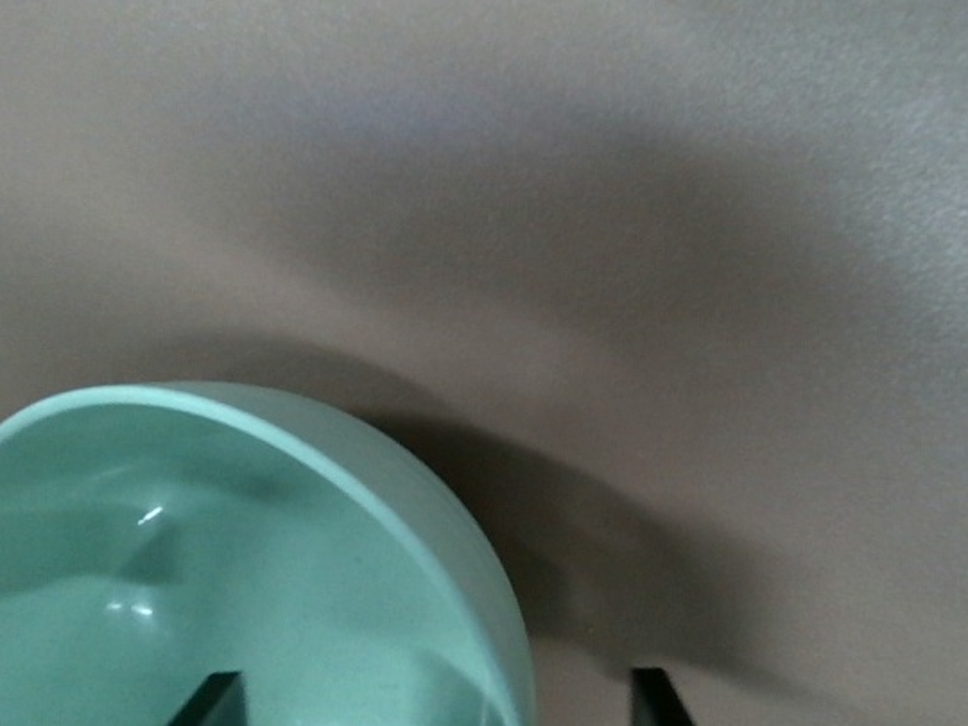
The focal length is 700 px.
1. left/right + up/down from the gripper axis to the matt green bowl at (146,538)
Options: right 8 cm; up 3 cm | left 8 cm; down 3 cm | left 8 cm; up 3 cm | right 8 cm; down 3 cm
left 8 cm; up 3 cm
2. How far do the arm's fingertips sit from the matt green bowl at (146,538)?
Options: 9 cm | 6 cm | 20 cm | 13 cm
9 cm
